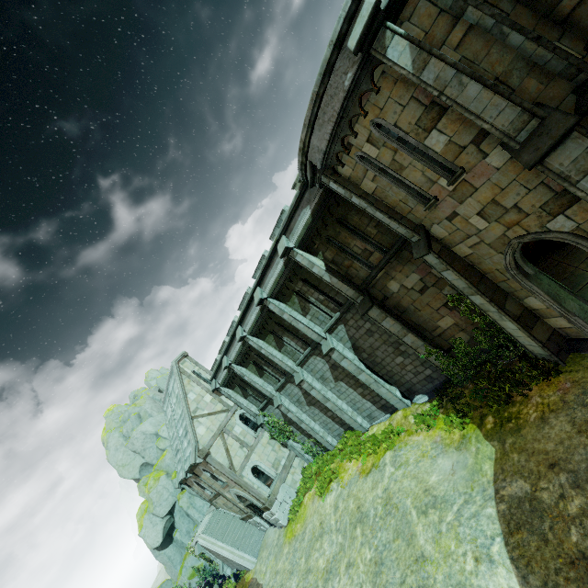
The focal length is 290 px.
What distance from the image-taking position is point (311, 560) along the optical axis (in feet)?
47.3

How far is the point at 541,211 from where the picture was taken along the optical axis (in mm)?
6914

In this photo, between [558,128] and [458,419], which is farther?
[458,419]

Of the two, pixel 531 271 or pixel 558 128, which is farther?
pixel 531 271

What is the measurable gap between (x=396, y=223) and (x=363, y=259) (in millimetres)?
3310

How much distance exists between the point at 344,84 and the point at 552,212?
5.71m

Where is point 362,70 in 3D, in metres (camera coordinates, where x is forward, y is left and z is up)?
(6.84, -1.59, 5.20)

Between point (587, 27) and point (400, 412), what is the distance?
573 inches

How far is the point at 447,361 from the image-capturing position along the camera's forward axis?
12.3 meters

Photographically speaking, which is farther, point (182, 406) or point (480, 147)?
point (182, 406)

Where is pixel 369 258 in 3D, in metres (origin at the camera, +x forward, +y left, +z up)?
(12.55, -3.23, 1.51)

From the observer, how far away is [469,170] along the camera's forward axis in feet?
23.5

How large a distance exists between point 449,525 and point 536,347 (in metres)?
5.96

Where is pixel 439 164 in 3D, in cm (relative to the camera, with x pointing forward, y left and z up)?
(757, -375, 332)

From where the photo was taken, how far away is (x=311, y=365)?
1756 centimetres

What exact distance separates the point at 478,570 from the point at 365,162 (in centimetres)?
1085

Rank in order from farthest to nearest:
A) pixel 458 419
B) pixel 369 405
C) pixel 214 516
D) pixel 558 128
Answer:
pixel 214 516 → pixel 369 405 → pixel 458 419 → pixel 558 128

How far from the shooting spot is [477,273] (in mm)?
9234

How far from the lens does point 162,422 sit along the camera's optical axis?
35.2 metres

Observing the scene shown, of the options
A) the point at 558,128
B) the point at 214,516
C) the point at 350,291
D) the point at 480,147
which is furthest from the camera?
the point at 214,516

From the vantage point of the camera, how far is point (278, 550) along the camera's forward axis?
1845 cm

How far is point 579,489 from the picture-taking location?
21.7 ft

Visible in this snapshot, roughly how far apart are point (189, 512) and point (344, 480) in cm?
2220
